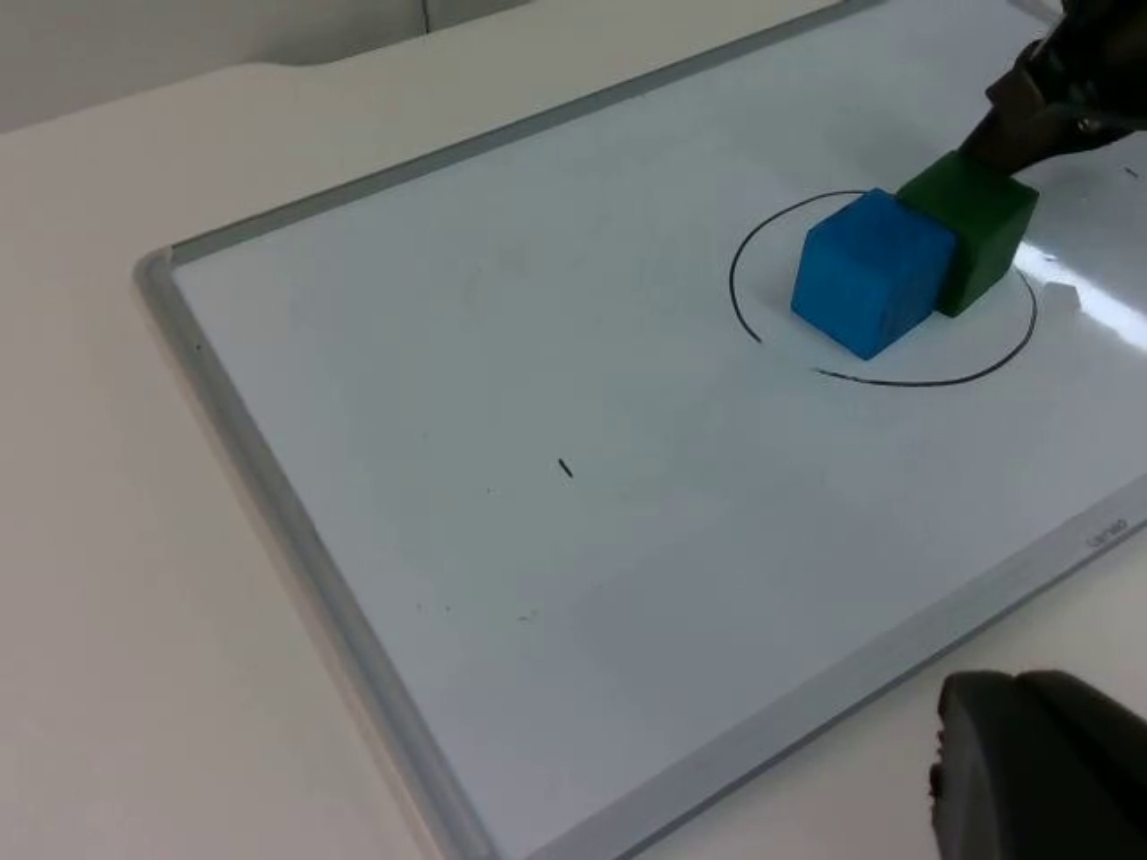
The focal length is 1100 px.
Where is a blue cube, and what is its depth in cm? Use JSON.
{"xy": [879, 258], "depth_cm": 49.1}
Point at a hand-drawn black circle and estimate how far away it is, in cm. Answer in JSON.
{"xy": [997, 366], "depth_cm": 52.1}
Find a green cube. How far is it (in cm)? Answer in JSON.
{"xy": [981, 205], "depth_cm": 51.4}
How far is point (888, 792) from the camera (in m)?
0.39
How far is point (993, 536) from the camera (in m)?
0.46
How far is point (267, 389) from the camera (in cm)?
51.5
